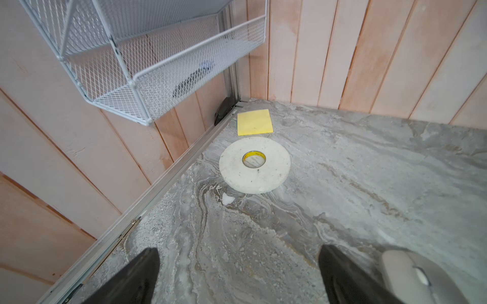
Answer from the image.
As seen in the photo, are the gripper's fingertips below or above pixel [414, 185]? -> below
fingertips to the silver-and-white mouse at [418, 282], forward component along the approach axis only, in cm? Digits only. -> 2.4
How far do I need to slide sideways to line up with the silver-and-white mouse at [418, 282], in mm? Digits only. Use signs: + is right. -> 159
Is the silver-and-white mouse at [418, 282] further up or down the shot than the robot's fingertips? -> down
